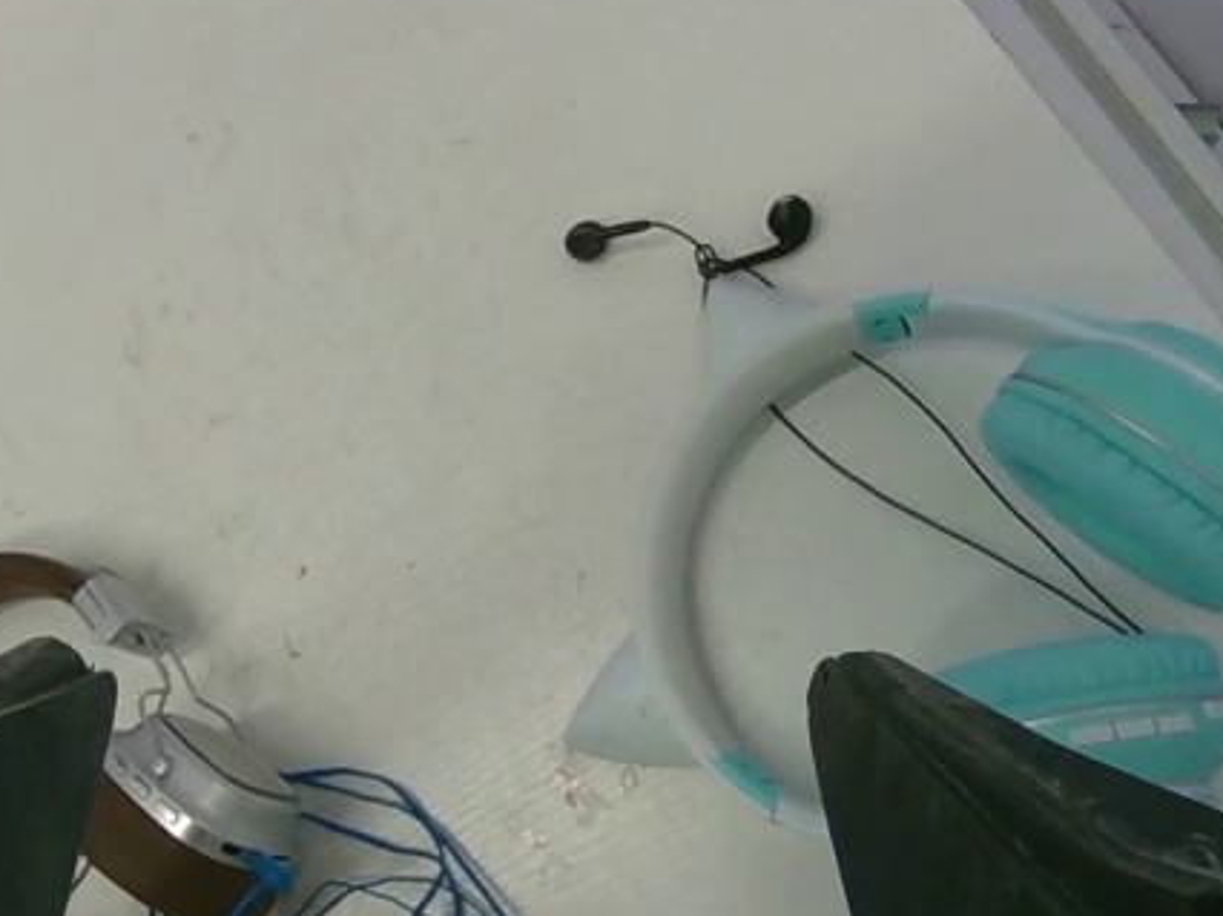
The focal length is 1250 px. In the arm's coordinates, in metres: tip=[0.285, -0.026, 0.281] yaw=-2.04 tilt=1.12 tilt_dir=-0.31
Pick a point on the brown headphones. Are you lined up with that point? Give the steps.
Brown headphones: at (193, 814)
Where the gripper would land if lowered vertically: (711, 741)
Error right in the picture ≈ -0.153 m
Error up in the picture ≈ -0.023 m
Picture right, in the arm's axes = (cos(yaw), sin(yaw)) = (cos(-2.04), sin(-2.04)) = (-0.452, -0.892)
Picture up, in the arm's axes = (-sin(yaw), cos(yaw)) = (0.892, -0.452)
Move = error right × picture right + error up × picture up = -0.153 × (-0.452, -0.892) + (-0.023) × (0.892, -0.452) = (0.049, 0.147) m
Goal = tip + move = (0.285, -0.026) + (0.049, 0.147) = (0.334, 0.121) m
Length of the move = √(0.049² + 0.147²) = 0.155 m
Lined up (within 0.02 m)? 0.155 ≥ 0.02, so no
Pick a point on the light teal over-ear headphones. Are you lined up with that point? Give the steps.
Light teal over-ear headphones: at (1141, 426)
Where the gripper would land if lowered vertically: (711, 741)
Error right in the picture ≈ 0.121 m
Error up in the picture ≈ 0.078 m
Picture right, in the arm's axes = (cos(yaw), sin(yaw)) = (cos(-2.04), sin(-2.04)) = (-0.452, -0.892)
Picture up, in the arm's axes = (-sin(yaw), cos(yaw)) = (0.892, -0.452)
Move = error right × picture right + error up × picture up = 0.121 × (-0.452, -0.892) + 0.078 × (0.892, -0.452) = (0.015, -0.143) m
Goal = tip + move = (0.285, -0.026) + (0.015, -0.143) = (0.300, -0.169) m
Length of the move = √(0.015² + (-0.143)²) = 0.144 m
Lined up (within 0.02 m)? 0.144 ≥ 0.02, so no
